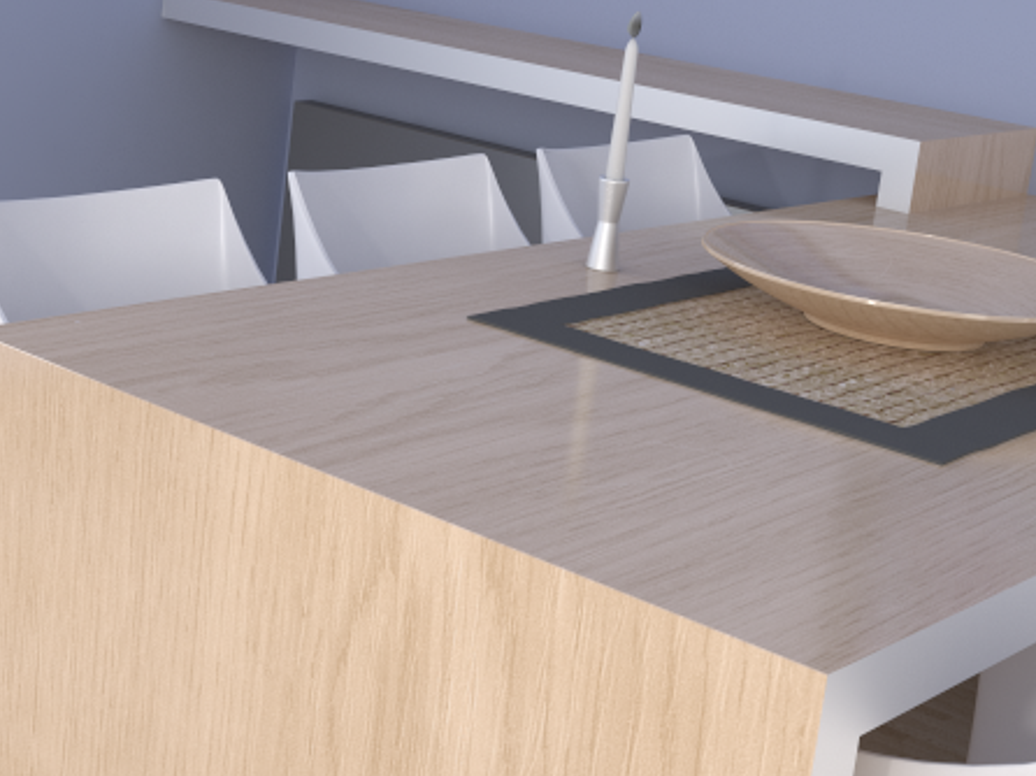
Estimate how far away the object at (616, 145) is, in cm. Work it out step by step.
Edges: (640, 15), (600, 271)
Actual size ≈ 34.4 cm
Apparent size = sqrt((640 - 600)^2 + (271 - 15)^2) = 259 px
Focal length ≈ 2060 px
Depth = focal length * actual size / apparent size = 2060 * 34.4 / 259 = 273.6 cm
